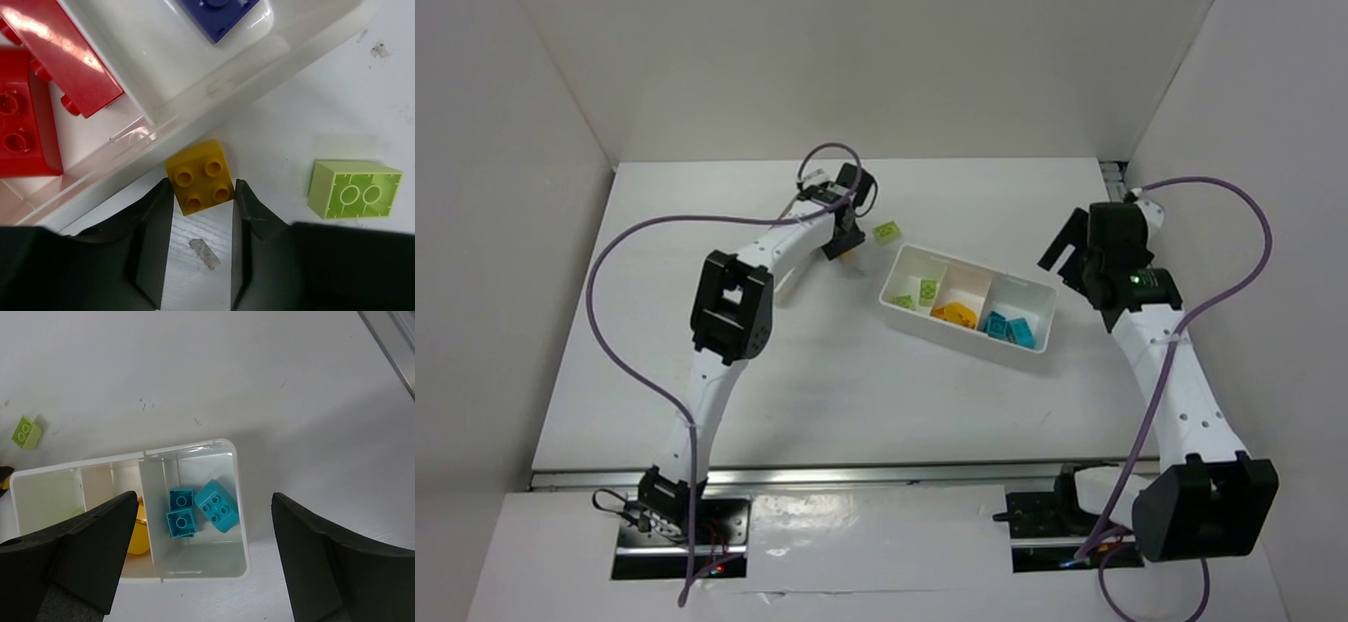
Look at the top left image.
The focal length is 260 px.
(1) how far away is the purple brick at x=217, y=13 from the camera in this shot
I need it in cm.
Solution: Roughly 11.4cm.
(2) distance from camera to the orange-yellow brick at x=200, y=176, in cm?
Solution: Roughly 13.2cm.
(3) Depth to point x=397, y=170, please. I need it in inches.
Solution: Roughly 6.0in.
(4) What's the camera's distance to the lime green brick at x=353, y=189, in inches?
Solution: Roughly 6.0in.
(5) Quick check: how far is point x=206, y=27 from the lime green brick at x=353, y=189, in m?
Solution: Roughly 0.124m.
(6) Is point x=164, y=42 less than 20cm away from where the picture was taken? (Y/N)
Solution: Y.
